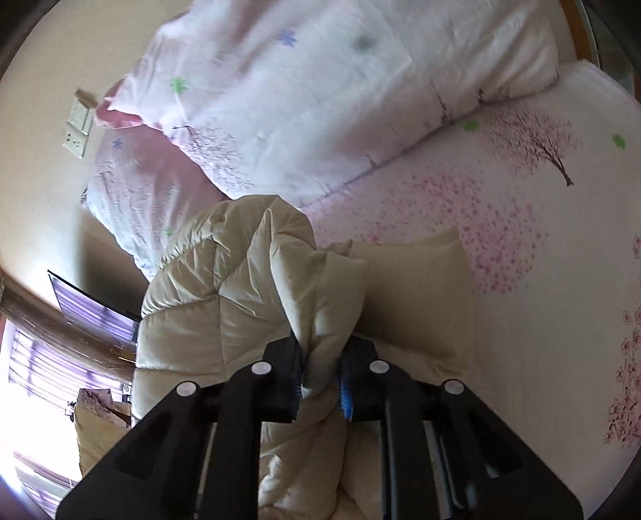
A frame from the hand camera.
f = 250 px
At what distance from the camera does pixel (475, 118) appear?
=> Around 7.9 inches.
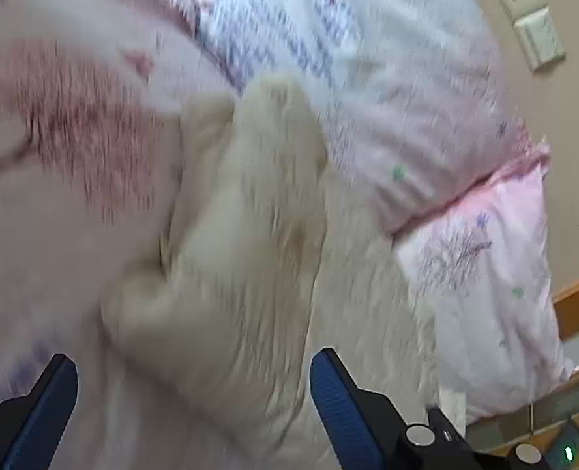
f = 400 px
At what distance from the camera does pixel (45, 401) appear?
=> Around 2.9 inches.
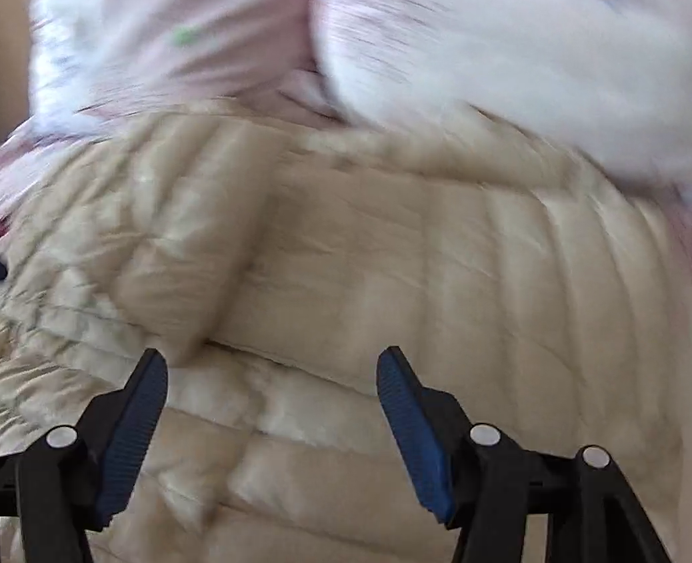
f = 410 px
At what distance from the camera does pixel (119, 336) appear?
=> Around 7.7 inches.
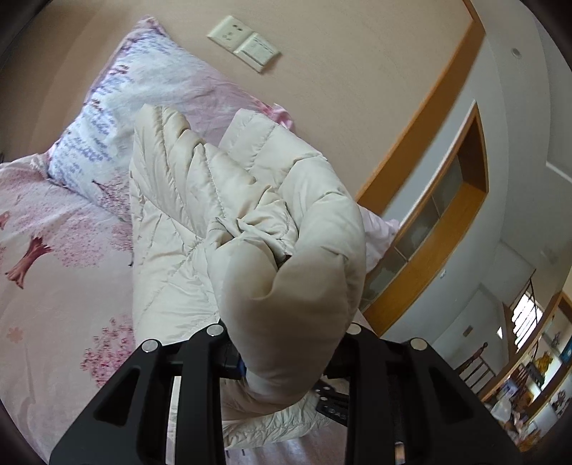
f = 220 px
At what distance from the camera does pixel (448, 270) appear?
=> Around 55.1 inches.
